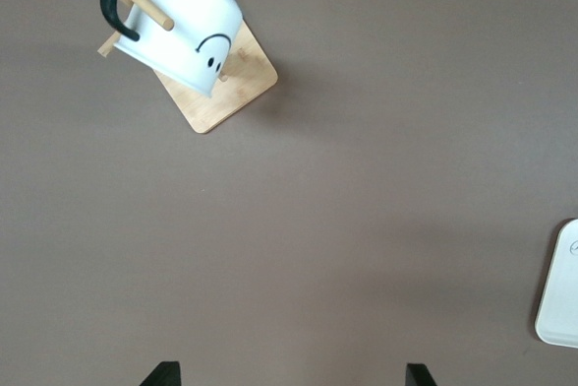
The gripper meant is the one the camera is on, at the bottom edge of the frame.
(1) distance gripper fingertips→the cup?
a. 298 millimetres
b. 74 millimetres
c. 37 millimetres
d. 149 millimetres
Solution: a
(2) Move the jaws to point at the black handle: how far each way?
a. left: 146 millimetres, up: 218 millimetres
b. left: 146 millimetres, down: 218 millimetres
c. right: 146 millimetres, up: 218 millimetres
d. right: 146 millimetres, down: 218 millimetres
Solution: a
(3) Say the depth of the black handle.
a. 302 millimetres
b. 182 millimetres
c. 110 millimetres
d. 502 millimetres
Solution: a
